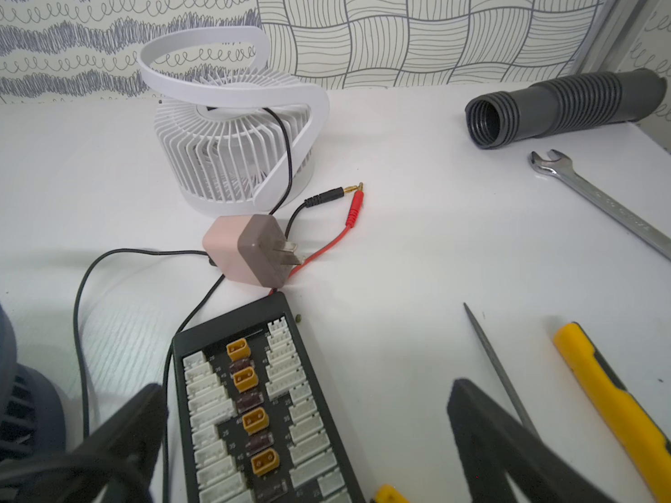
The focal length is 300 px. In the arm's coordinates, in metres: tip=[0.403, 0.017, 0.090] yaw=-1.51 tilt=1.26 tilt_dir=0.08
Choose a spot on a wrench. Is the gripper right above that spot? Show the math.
Wrench: at (627, 223)
Spot straight below the gripper: (315, 455)
Offset right in the image ≈ 0.233 m
Offset up in the image ≈ 0.130 m
Image right, in the arm's axes = (cos(yaw), sin(yaw)) = (cos(-1.51), sin(-1.51)) = (0.061, -0.998)
Image up, in the arm's axes = (-sin(yaw), cos(yaw)) = (0.998, 0.061)
Move = offset right × image right + offset up × image up = 0.233 × (0.061, -0.998) + 0.130 × (0.998, 0.061) = (0.144, -0.225) m
Goal = tip + move = (0.403, 0.017) + (0.144, -0.225) = (0.547, -0.208) m
Distance to move = √(0.144² + (-0.225)²) = 0.267 m
Lined up (within 0.02 m)? 0.267 ≥ 0.02, so no
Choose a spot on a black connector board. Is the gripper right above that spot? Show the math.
Black connector board: at (259, 411)
Spot straight below the gripper: (315, 455)
Offset right in the image ≈ -0.026 m
Offset up in the image ≈ 0.015 m
Image right, in the arm's axes = (cos(yaw), sin(yaw)) = (cos(-1.51), sin(-1.51)) = (0.061, -0.998)
Image up, in the arm's axes = (-sin(yaw), cos(yaw)) = (0.998, 0.061)
Move = offset right × image right + offset up × image up = -0.026 × (0.061, -0.998) + 0.015 × (0.998, 0.061) = (0.013, 0.027) m
Goal = tip + move = (0.403, 0.017) + (0.013, 0.027) = (0.416, 0.044) m
Distance to move = √(0.013² + 0.027²) = 0.030 m
Lined up (within 0.02 m)? 0.030 ≥ 0.02, so no
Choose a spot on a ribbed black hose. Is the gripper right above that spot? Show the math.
Ribbed black hose: at (560, 106)
Spot straight below the gripper: (315, 455)
Offset right in the image ≈ 0.228 m
Offset up in the image ≈ 0.235 m
Image right, in the arm's axes = (cos(yaw), sin(yaw)) = (cos(-1.51), sin(-1.51)) = (0.061, -0.998)
Image up, in the arm's axes = (-sin(yaw), cos(yaw)) = (0.998, 0.061)
Move = offset right × image right + offset up × image up = 0.228 × (0.061, -0.998) + 0.235 × (0.998, 0.061) = (0.248, -0.213) m
Goal = tip + move = (0.403, 0.017) + (0.248, -0.213) = (0.651, -0.196) m
Distance to move = √(0.248² + (-0.213)²) = 0.327 m
Lined up (within 0.02 m)? 0.327 ≥ 0.02, so no
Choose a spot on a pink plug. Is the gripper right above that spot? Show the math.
Pink plug: at (246, 249)
Spot straight below the gripper: (315, 455)
Offset right in the image ≈ -0.035 m
Offset up in the image ≈ 0.082 m
Image right, in the arm's axes = (cos(yaw), sin(yaw)) = (cos(-1.51), sin(-1.51)) = (0.061, -0.998)
Image up, in the arm's axes = (-sin(yaw), cos(yaw)) = (0.998, 0.061)
Move = offset right × image right + offset up × image up = -0.035 × (0.061, -0.998) + 0.082 × (0.998, 0.061) = (0.080, 0.040) m
Goal = tip + move = (0.403, 0.017) + (0.080, 0.040) = (0.483, 0.057) m
Distance to move = √(0.080² + 0.040²) = 0.089 m
Lined up (within 0.02 m)? 0.089 ≥ 0.02, so no
